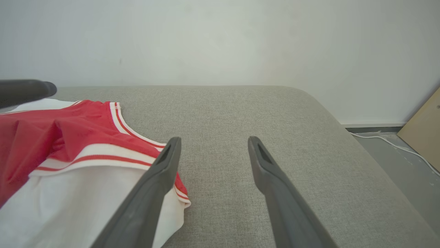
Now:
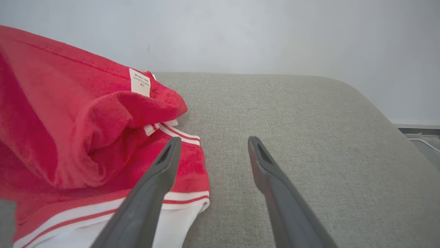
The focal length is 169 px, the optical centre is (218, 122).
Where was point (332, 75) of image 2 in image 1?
[295, 83]
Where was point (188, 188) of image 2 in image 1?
hidden
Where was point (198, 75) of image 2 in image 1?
[168, 89]
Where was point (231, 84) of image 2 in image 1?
[198, 96]
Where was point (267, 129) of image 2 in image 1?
[227, 137]
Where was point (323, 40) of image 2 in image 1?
[284, 53]
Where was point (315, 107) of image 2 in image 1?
[272, 114]
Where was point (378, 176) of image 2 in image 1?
[320, 172]
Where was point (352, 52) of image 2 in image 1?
[310, 62]
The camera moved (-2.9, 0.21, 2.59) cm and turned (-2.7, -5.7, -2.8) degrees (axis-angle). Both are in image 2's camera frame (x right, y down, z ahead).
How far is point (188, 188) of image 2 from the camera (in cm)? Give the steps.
In image 1: hidden, so can't triangulate
Estimated depth ≈ 16.1 cm
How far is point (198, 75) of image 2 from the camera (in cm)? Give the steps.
In image 1: (168, 89)
Lens distortion: small
With the camera's turn undone = (168, 89) rotated by (2.7, 5.7, 2.8) degrees = (187, 80)
Parallax in x = 187 − 198 = -11 px
Pixels from centre = 187 − 218 = -31 px
Depth = (focal length × move right − pixels from centre × move ahead) / parallax = (169 × (-2.9) − (-31) × 2.59) / (-11) = (-490.1 − (-80.29)) / (-11) = -409.81 / (-11) = 37.3 cm
